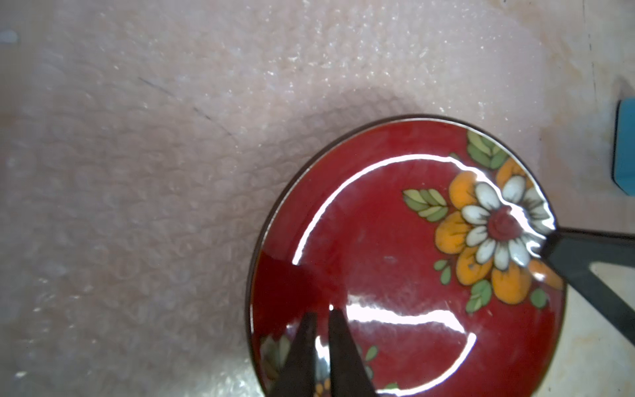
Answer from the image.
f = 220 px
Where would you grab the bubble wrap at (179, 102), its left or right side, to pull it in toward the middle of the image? right
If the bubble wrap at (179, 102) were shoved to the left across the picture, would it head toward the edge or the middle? the edge
